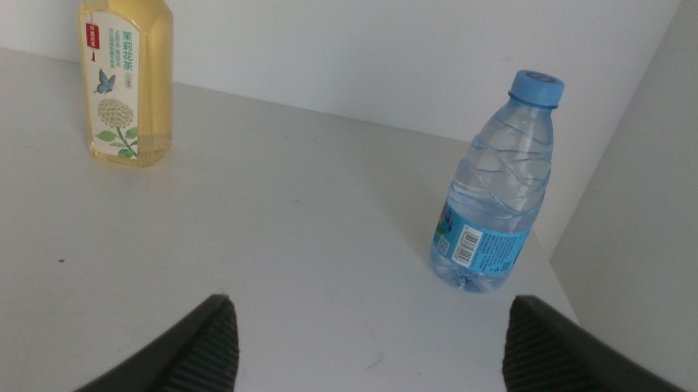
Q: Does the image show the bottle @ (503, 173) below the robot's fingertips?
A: No.
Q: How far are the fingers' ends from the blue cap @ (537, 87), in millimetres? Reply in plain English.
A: The separation between the fingertips and the blue cap @ (537, 87) measures 249 millimeters.
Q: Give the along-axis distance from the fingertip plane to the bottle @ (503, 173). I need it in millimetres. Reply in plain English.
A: The forward offset of the bottle @ (503, 173) from the gripper's fingertips along the gripper's axis is 227 millimeters.
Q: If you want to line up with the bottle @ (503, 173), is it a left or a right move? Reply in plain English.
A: Relative to the end effector, the bottle @ (503, 173) falls on the right.
